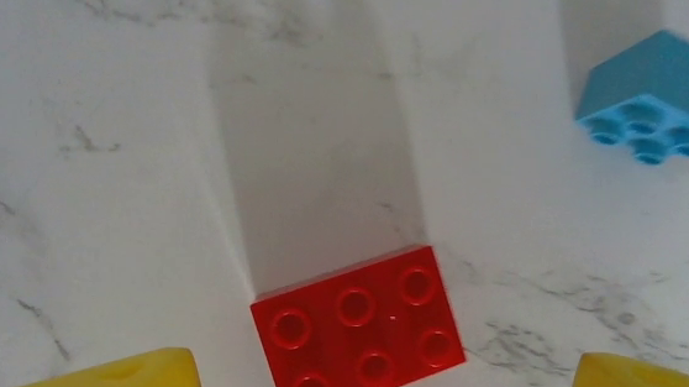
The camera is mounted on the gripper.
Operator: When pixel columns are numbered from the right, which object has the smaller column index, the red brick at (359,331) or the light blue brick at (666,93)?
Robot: The light blue brick
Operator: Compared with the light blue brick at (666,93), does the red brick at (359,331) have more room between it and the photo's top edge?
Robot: Yes
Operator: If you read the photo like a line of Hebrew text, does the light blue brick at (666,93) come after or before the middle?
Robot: Before
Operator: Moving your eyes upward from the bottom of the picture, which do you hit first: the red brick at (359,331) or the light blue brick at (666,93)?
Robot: The red brick
